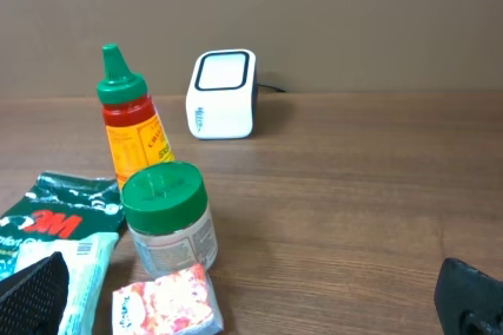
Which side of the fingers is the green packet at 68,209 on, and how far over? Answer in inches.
7.7 in left

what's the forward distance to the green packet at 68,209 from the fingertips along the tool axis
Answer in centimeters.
Around 26.1 cm

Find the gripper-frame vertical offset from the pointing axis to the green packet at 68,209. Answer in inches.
6.6 in down

